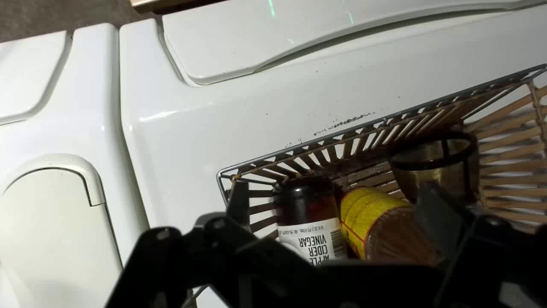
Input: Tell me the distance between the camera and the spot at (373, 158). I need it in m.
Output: 0.401
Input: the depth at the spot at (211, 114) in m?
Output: 0.379
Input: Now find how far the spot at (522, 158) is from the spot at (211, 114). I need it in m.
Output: 0.369
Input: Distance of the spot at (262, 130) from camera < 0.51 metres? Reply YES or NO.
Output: YES
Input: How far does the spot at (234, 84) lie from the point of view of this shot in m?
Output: 0.386
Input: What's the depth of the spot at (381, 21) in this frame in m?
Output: 0.385
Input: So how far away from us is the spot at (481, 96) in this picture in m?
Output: 0.303
